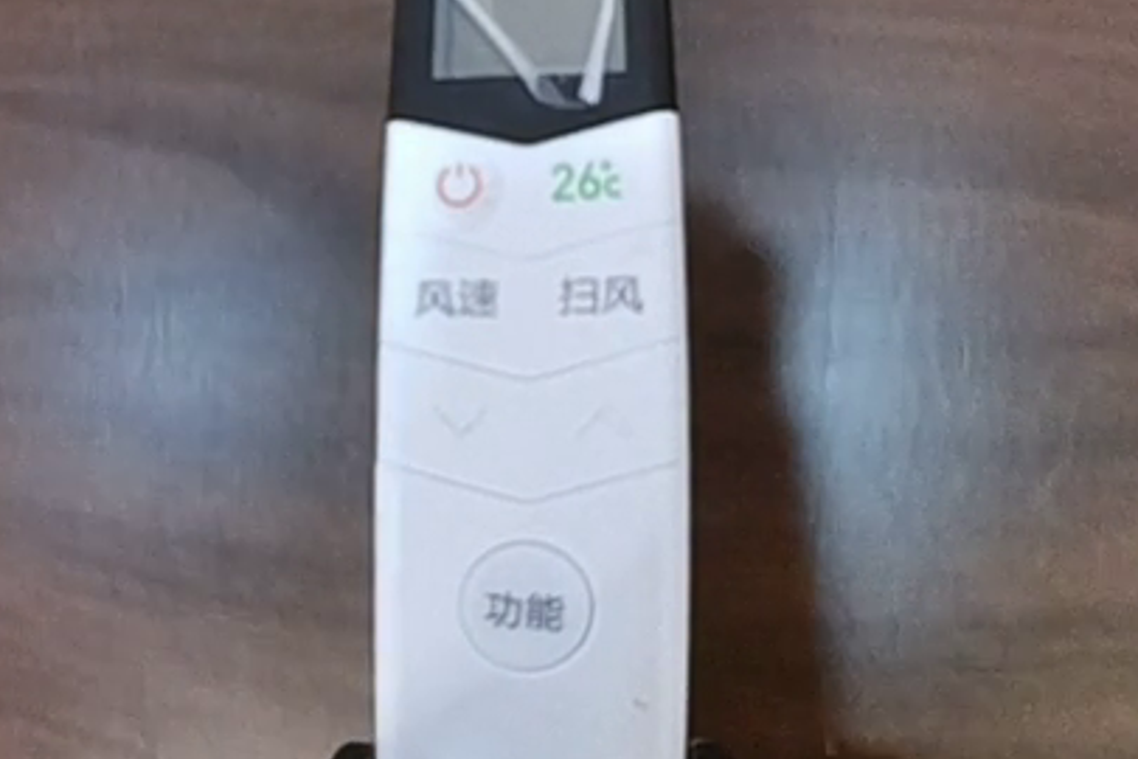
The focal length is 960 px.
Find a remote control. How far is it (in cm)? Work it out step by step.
Pixel: (535, 285)
Edges: (380, 342), (684, 342)
Span in the image = 684 - 380 = 304 px
Real span ≈ 2.8 cm
Distance = focal length · real span / span in the image = 960 · 2.8 / 304 = 8.8 cm
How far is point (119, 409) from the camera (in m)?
0.132
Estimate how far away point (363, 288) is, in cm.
12.6
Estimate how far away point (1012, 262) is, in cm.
10.9
